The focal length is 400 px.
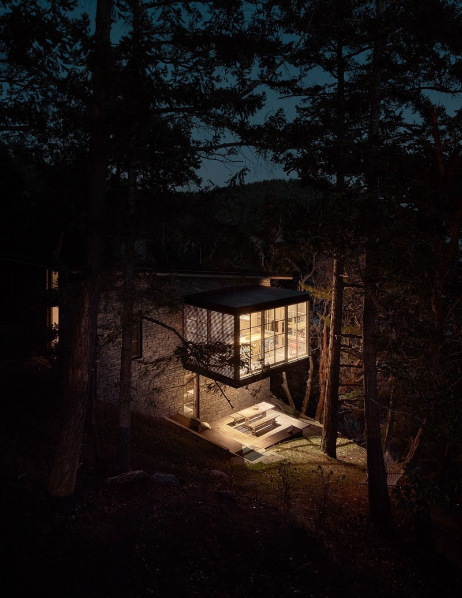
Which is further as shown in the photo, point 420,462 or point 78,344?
point 420,462

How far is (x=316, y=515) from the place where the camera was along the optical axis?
8.11 m

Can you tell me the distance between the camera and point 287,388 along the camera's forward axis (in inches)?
793

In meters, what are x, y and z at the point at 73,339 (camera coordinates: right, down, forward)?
(-2.43, 0.62, 6.19)

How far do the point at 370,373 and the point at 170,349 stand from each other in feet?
22.3

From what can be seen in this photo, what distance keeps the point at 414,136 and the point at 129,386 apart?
25.5 feet

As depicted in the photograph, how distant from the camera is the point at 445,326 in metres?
6.66

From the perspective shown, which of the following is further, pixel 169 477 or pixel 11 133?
pixel 169 477

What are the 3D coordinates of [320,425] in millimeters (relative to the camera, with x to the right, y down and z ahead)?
(3632, 5148, 16312)

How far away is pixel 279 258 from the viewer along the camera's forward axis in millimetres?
17797

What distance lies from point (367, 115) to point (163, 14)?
5522mm

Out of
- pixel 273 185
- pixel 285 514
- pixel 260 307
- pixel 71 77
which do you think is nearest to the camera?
pixel 71 77

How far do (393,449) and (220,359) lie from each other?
12853mm

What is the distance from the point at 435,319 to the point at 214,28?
5.65 metres

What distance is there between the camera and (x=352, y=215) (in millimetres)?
7250

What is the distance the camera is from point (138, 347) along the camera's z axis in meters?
12.9

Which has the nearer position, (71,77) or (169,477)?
(71,77)

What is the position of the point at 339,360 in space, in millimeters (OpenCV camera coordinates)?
(3259, 1860, 12062)

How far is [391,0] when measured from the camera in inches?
292

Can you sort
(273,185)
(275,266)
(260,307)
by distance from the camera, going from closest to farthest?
1. (260,307)
2. (275,266)
3. (273,185)

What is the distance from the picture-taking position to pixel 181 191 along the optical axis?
7.71 meters

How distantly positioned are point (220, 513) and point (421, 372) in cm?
404

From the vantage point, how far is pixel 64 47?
5.22 metres
